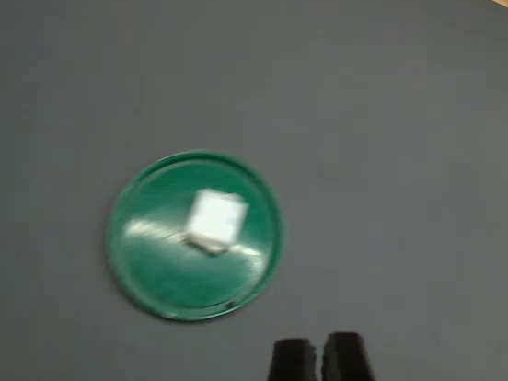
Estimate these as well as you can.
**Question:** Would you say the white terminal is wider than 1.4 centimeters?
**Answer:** Yes

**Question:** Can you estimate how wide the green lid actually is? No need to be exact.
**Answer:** 9 centimeters

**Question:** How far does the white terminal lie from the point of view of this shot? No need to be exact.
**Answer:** 29 centimeters

